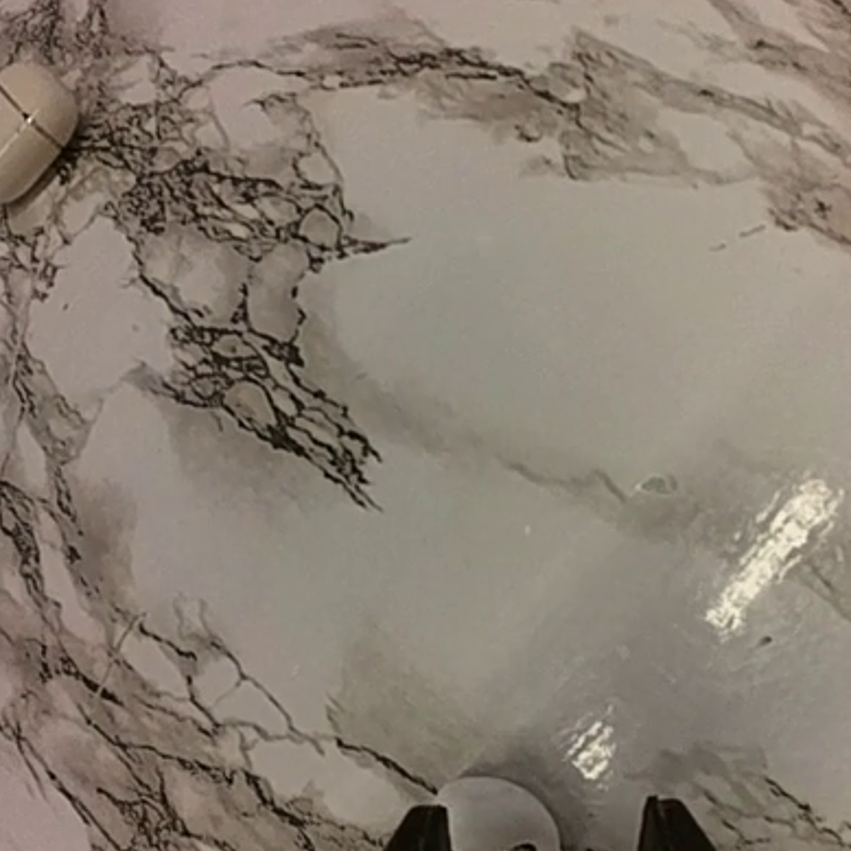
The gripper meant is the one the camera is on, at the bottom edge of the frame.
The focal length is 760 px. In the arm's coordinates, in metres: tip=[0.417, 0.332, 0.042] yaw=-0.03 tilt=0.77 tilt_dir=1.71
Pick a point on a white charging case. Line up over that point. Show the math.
White charging case: at (16, 127)
Where the gripper would land: (575, 804)
Error right in the image ≈ -0.160 m
Error up in the image ≈ 0.168 m
Image right, in the arm's axes = (cos(yaw), sin(yaw)) = (cos(-0.03), sin(-0.03)) = (1.000, -0.030)
Image up, in the arm's axes = (-sin(yaw), cos(yaw)) = (0.030, 1.000)
Move = error right × image right + error up × image up = -0.160 × (1.000, -0.030) + 0.168 × (0.030, 1.000) = (-0.155, 0.173) m
New position = tip + move = (0.417, 0.332) + (-0.155, 0.173) = (0.262, 0.505) m
Length of the move = √((-0.155)² + 0.173²) = 0.232 m
Lined up before the move (within 0.02 m)? 0.232 ≥ 0.02, so no
